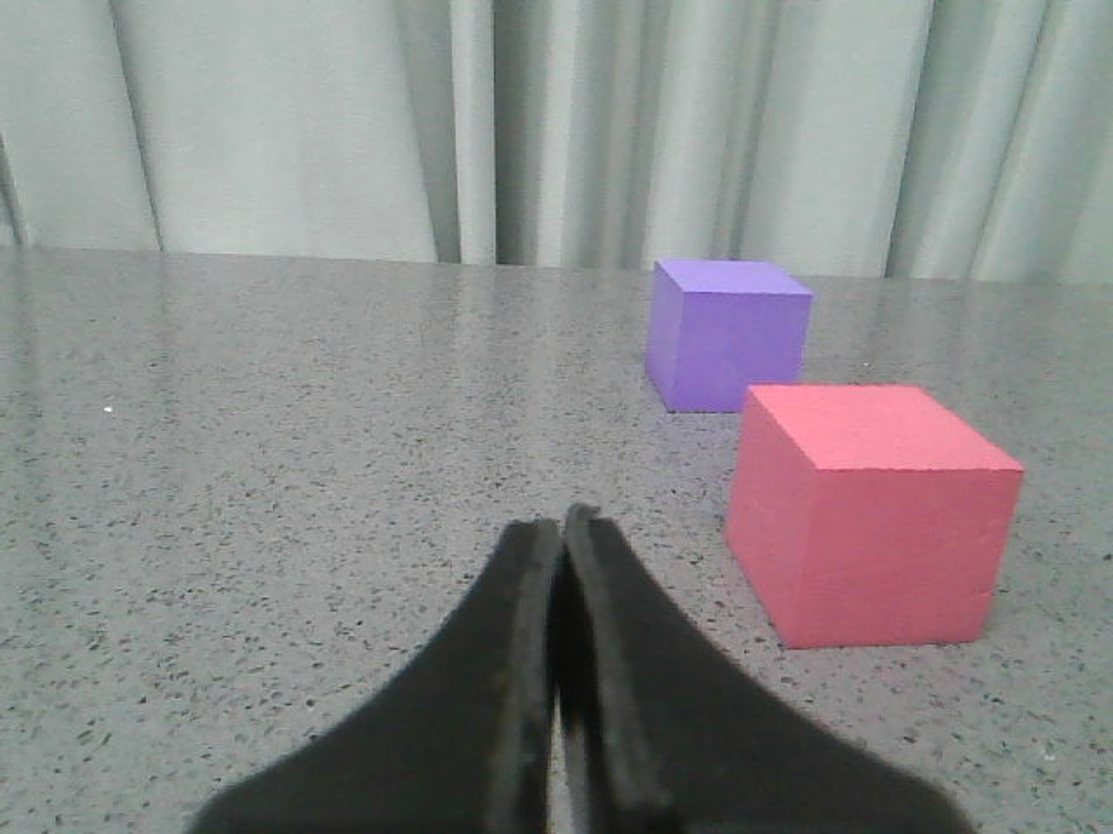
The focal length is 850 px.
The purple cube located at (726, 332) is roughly 8.0 centimetres across.
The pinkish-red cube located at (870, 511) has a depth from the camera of 23.5 centimetres.
